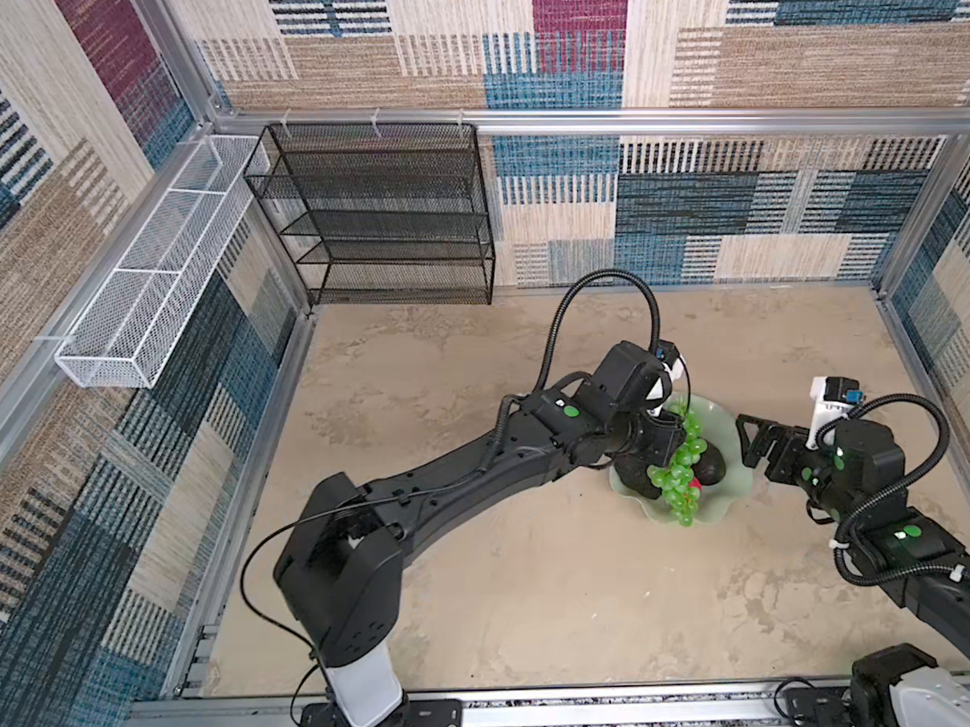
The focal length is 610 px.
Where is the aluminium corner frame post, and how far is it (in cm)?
(927, 223), 112.4 cm
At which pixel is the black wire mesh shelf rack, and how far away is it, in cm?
(368, 213), 112.3 cm
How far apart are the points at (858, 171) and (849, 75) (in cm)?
19.4
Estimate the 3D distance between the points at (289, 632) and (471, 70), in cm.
78.1
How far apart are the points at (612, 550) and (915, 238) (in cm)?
82.7
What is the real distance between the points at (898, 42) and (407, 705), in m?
1.092
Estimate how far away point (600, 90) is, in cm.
95.0
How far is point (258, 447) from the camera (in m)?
1.073
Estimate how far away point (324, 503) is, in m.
0.470
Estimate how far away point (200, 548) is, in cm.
92.0
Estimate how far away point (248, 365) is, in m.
1.073
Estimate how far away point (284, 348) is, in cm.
120.9
